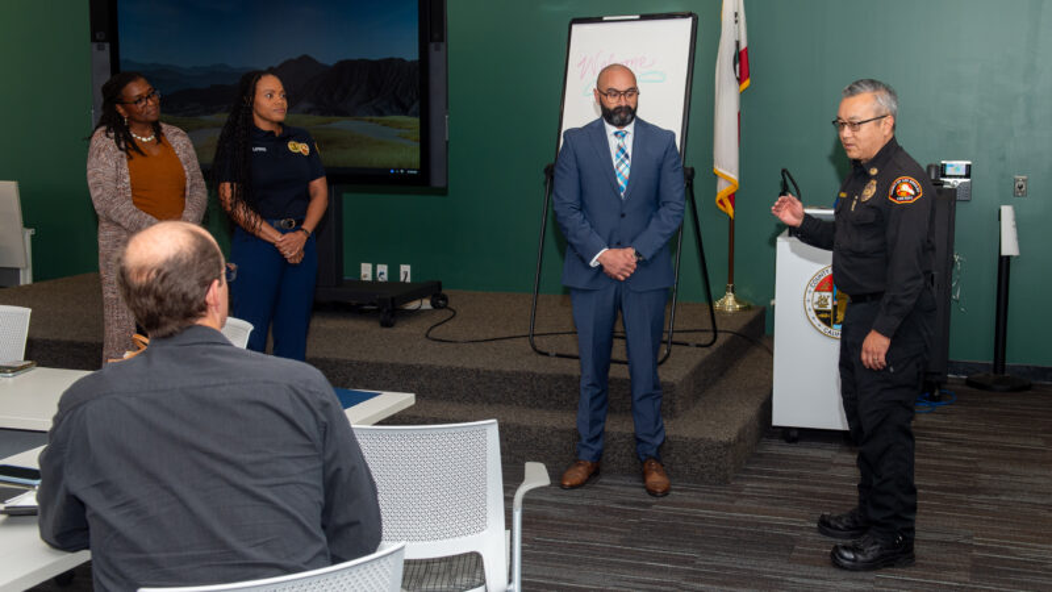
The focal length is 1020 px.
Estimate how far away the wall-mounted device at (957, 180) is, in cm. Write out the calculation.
Edge pixels: (959, 160), (959, 201)
Physical size ≈ 22.3 cm
Apparent size = 201 - 160 = 41 px
Distance = focal length · physical size / apparent size = 1020 · 22.3 / 41 = 554.8 cm
